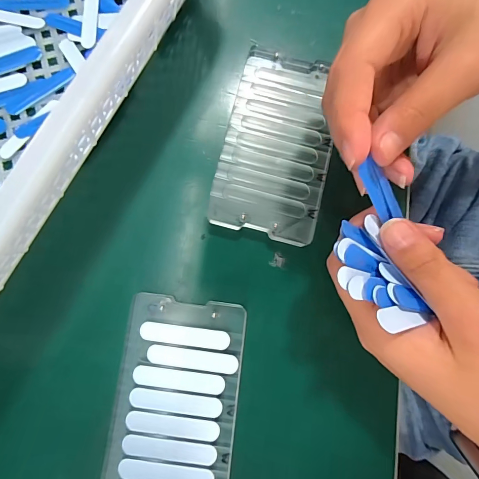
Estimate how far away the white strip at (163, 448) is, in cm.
17.8
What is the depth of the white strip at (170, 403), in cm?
18.1
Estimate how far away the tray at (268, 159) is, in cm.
21.5
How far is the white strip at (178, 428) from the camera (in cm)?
17.9
